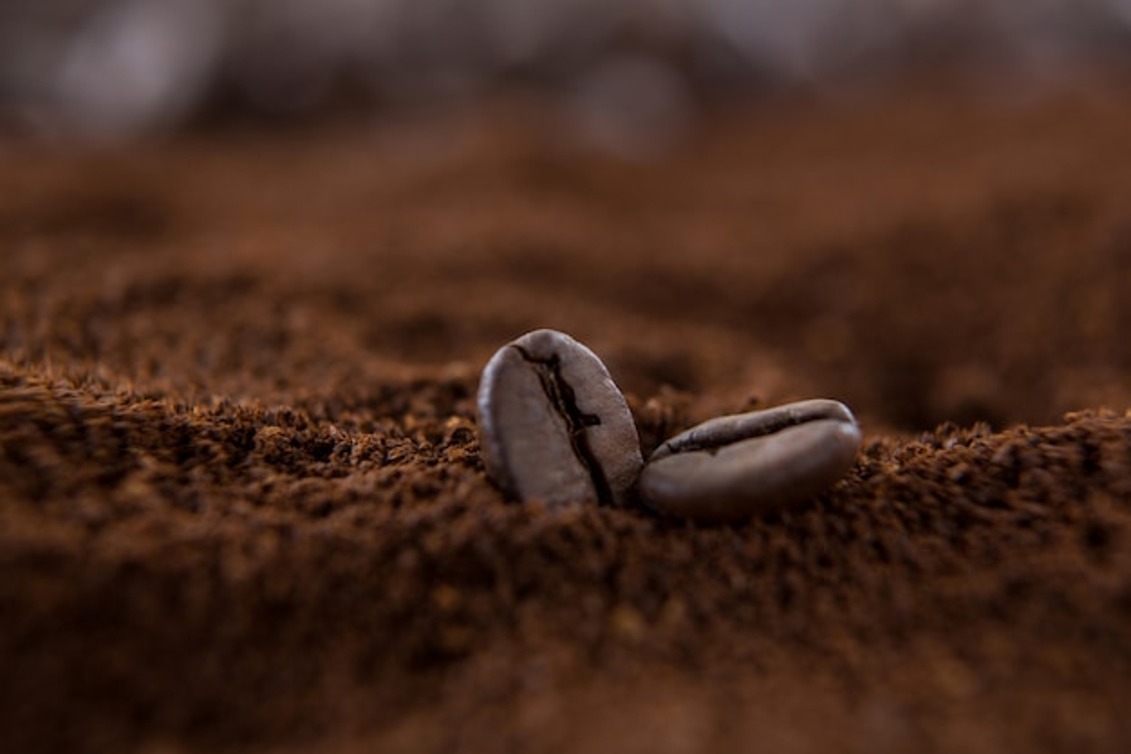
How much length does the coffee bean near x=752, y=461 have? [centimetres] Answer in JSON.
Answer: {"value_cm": 1.0}
